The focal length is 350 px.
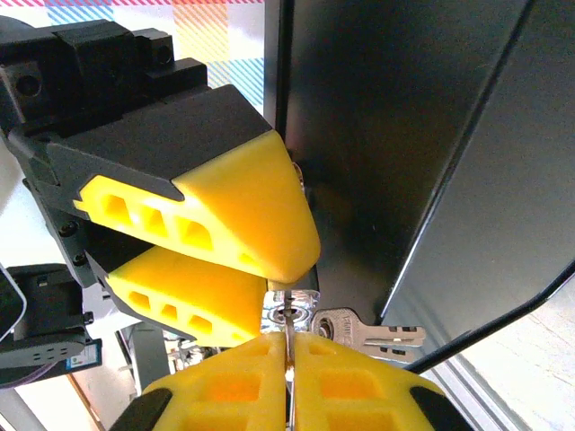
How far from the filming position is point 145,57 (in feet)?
0.409

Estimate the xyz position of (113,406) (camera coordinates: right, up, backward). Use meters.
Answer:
(-2.265, -2.532, -4.668)

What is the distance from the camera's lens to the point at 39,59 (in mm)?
100

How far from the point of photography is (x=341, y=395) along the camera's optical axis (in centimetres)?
7.2

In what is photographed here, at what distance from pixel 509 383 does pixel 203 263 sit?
0.293m

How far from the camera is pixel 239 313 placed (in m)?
0.114

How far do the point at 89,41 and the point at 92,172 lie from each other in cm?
4.3

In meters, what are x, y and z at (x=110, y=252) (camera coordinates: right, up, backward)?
(-0.062, -0.013, -0.126)

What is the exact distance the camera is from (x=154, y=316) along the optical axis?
0.127m

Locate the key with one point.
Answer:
(287,329)

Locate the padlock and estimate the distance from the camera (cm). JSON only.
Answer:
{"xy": [294, 310], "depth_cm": 9.7}

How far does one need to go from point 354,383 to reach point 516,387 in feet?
0.956

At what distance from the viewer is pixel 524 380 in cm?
27.3

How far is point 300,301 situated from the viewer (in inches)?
3.73

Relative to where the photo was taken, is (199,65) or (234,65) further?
(234,65)

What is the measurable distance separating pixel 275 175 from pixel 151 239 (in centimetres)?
3.9

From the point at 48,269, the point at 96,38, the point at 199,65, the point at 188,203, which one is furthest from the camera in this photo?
the point at 48,269

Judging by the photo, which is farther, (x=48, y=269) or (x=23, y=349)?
(x=48, y=269)

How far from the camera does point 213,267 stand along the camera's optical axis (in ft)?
0.411
